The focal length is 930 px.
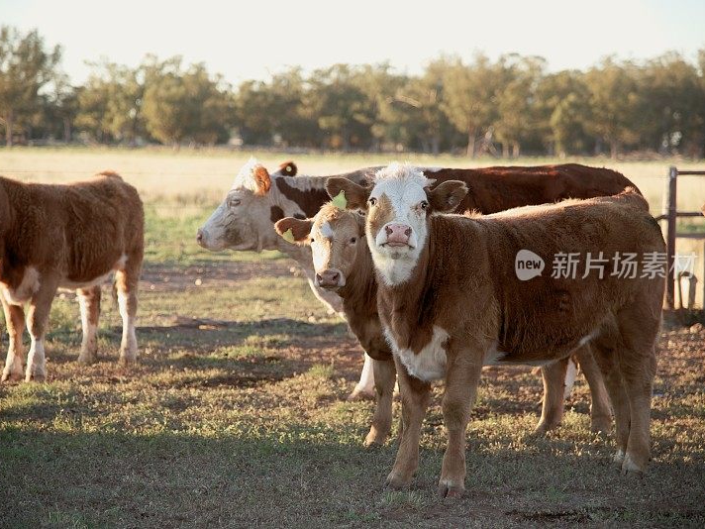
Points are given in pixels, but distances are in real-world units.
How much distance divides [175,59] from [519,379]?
74237 mm

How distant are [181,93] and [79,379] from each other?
6691 centimetres

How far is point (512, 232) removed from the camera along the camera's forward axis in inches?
233

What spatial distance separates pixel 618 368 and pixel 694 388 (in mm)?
2538

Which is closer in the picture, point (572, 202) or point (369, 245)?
point (369, 245)

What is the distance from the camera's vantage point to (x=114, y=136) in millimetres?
69365

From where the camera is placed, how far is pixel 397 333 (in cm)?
554

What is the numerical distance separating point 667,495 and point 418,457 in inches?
58.0

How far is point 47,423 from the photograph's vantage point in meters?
6.93

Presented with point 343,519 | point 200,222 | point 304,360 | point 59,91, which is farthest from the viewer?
point 59,91

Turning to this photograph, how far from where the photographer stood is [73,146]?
5392cm

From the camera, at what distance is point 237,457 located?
6.10m

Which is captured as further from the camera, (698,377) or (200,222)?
(200,222)

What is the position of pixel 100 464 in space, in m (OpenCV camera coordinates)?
(-1.62, 1.28, 5.95)

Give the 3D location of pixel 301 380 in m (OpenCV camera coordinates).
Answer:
(-0.47, 1.08, 8.57)

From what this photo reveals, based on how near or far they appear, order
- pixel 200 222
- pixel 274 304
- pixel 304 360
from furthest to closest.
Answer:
pixel 200 222, pixel 274 304, pixel 304 360

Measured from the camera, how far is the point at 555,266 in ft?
19.0

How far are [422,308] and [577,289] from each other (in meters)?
1.07

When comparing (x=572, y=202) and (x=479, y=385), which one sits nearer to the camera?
(x=572, y=202)

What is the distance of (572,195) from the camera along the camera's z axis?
27.7ft

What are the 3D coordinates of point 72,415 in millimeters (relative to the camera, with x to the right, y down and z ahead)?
(-2190, 1182, 7226)

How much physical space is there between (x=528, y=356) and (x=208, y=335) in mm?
5663

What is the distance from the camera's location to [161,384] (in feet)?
27.7
